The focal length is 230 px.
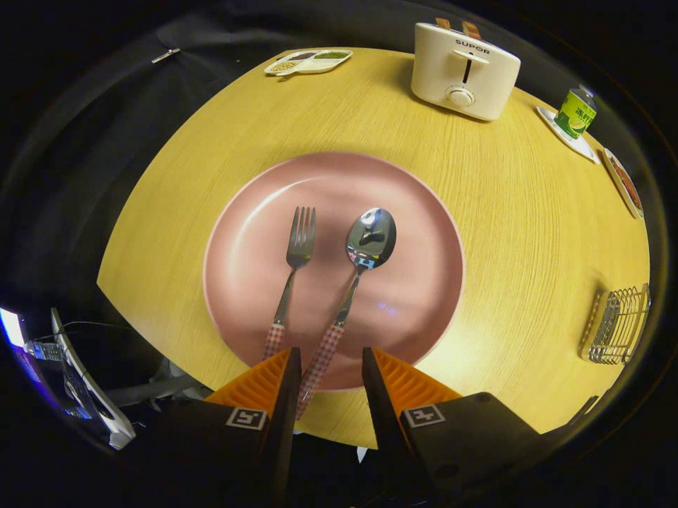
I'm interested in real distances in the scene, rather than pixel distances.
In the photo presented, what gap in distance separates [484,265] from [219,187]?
0.955 feet

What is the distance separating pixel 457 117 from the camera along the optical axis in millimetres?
223

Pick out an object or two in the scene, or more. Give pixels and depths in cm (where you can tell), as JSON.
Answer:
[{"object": "round wooden table", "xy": [531, 232]}, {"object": "pink plate", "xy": [424, 232], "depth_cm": 17.7}, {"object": "green can", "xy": [576, 112]}, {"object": "white toaster", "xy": [464, 70]}]

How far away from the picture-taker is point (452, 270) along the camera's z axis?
0.521ft

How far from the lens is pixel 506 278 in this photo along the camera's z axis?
16.2cm

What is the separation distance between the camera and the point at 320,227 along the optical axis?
0.647ft

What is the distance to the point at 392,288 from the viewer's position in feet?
0.572

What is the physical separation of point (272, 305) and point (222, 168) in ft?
0.681

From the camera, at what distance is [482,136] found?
21.1 centimetres

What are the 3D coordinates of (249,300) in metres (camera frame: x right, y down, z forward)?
(-0.079, 0.046, 0.189)

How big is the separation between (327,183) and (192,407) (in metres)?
0.211

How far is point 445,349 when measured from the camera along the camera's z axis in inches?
6.13

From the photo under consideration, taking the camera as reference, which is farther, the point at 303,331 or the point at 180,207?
the point at 180,207

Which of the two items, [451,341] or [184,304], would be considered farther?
[184,304]

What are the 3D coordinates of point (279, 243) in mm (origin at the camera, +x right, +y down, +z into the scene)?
(-52, -11, 199)

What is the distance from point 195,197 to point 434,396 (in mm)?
317

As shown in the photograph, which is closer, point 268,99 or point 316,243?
point 316,243

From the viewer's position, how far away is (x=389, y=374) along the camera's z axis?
0.343 ft
